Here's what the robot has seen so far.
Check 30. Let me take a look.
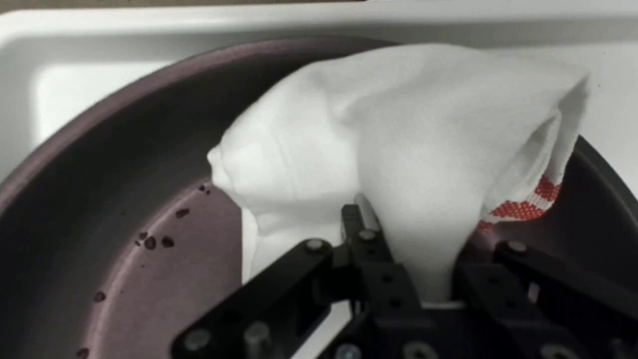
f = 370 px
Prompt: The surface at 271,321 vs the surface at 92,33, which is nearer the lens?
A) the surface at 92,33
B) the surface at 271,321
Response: B

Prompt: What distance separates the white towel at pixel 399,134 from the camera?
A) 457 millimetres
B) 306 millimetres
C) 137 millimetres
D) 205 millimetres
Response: C

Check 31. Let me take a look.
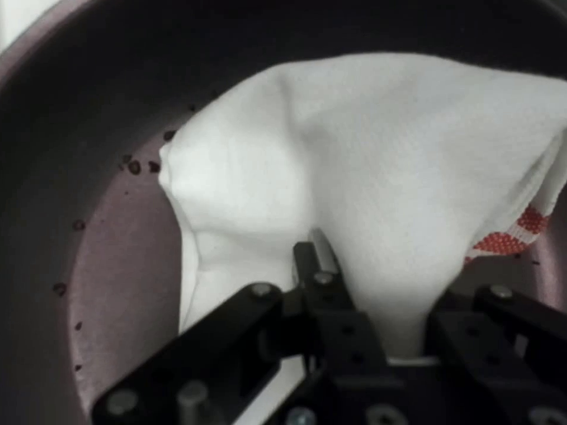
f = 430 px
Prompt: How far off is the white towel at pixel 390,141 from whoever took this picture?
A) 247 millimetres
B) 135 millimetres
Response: B

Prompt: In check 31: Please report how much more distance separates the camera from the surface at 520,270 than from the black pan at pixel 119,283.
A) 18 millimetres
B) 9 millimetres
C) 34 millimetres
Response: C

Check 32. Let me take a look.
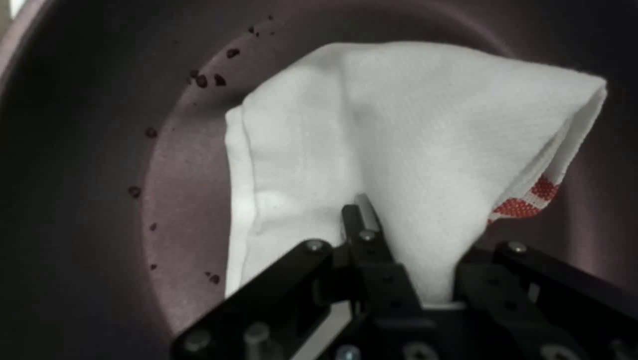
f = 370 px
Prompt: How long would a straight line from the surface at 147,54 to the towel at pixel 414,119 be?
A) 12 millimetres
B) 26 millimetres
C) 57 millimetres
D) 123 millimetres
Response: D

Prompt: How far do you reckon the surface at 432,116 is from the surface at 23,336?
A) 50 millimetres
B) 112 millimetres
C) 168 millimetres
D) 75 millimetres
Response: C

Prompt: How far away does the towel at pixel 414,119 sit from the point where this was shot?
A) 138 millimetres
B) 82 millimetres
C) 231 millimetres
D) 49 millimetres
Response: A

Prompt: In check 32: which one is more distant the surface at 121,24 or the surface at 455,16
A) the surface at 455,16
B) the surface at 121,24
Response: A

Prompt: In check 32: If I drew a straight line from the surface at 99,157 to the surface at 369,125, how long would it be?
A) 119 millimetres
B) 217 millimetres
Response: A

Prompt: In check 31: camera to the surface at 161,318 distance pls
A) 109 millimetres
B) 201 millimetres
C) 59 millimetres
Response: B

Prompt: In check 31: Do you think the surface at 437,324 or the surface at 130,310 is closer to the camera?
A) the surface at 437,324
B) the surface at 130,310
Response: A

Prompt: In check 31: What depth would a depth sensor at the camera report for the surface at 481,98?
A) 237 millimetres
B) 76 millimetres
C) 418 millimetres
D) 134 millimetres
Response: D

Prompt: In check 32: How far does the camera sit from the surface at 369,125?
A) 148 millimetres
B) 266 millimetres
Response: A

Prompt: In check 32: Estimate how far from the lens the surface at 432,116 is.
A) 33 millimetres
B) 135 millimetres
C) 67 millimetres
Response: B

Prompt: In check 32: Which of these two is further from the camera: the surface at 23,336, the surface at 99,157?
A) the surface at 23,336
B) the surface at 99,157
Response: B

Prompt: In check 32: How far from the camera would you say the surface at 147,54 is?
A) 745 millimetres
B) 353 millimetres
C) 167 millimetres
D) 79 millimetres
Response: C

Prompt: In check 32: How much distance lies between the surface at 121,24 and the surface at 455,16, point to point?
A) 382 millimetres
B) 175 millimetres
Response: B

